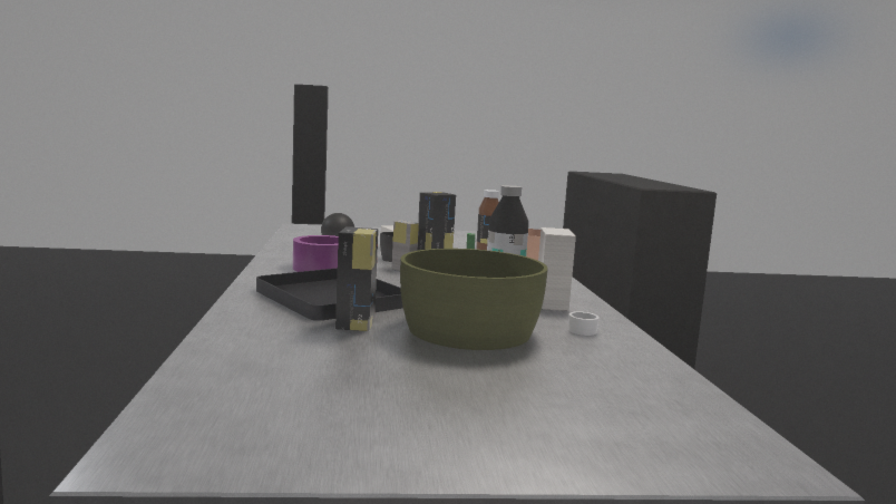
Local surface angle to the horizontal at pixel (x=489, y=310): 84°
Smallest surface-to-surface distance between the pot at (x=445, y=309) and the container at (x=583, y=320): 1.8 inches
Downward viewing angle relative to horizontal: 10°
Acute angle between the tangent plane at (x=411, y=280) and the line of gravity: 2°
